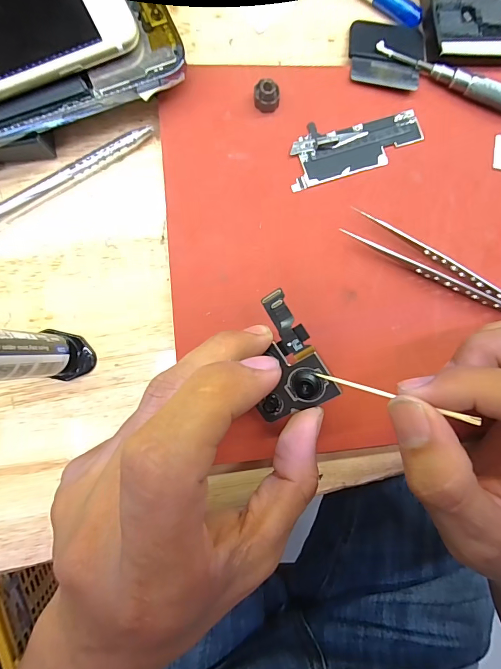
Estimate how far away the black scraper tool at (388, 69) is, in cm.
19.5
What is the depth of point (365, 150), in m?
0.187
